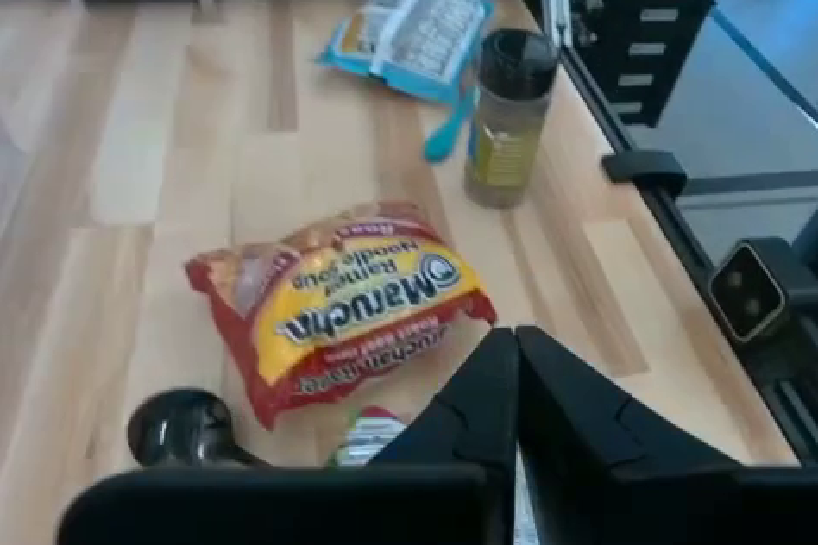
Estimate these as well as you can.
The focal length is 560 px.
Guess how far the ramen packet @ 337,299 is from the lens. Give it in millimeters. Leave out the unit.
256

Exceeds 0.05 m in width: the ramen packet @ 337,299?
Yes

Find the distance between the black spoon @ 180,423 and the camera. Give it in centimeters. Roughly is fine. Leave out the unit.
25

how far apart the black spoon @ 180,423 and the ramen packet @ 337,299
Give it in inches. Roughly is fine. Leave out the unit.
4

